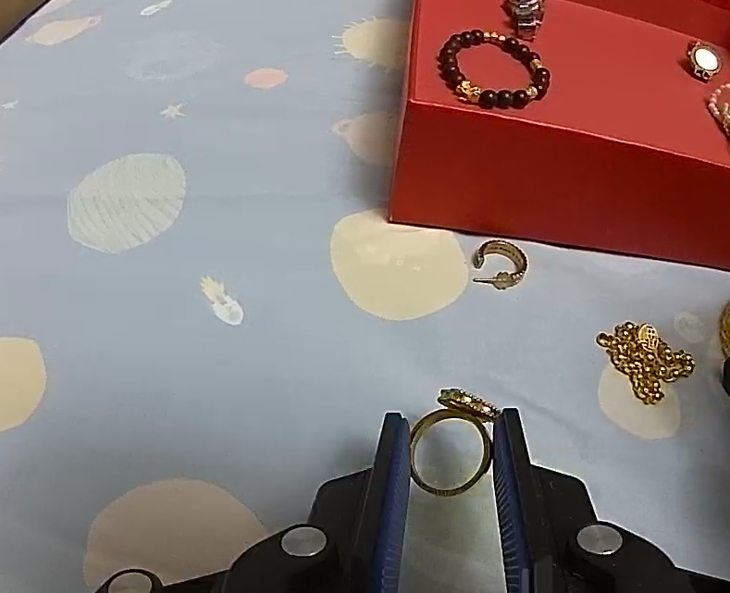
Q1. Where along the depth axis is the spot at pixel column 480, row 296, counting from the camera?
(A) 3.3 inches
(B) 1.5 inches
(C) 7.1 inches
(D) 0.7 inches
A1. (C)

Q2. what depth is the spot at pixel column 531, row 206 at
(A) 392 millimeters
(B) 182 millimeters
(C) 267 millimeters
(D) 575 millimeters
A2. (B)

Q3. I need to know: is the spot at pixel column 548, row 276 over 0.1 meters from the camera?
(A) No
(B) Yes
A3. (B)

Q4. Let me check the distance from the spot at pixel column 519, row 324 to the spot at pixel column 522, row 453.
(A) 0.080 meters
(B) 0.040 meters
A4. (A)

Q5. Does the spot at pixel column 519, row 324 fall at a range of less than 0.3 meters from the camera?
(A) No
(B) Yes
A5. (B)

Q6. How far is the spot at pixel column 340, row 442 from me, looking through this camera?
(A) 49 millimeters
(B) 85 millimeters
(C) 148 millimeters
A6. (C)

